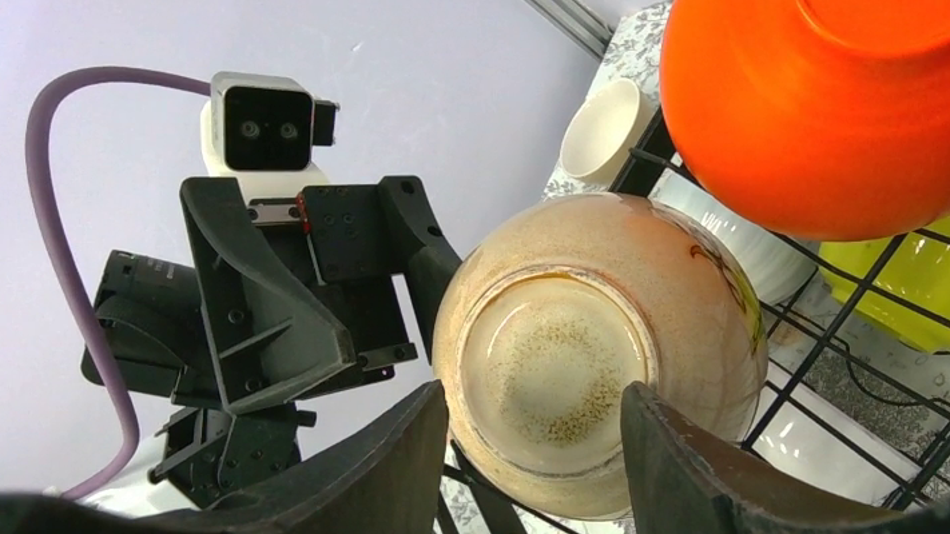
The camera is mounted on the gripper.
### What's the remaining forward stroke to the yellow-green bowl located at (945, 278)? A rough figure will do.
Roughly 4 inches.

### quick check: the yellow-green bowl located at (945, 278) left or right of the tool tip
Right, as far as I can tell.

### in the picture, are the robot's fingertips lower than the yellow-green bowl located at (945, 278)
Yes.

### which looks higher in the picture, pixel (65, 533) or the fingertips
The fingertips are higher in the picture.

